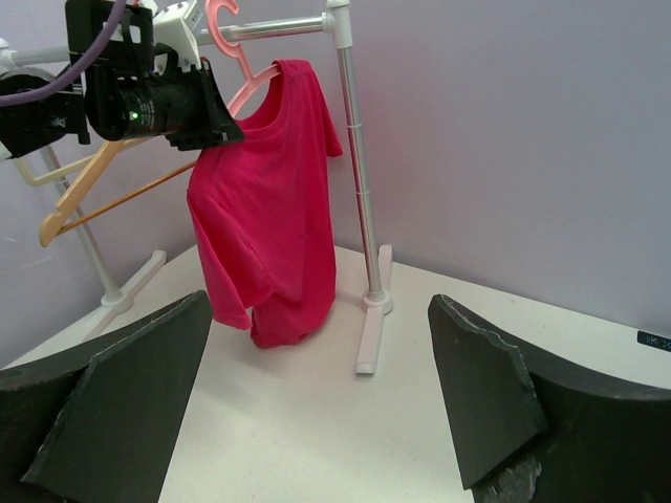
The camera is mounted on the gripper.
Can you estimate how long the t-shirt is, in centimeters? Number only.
43.9
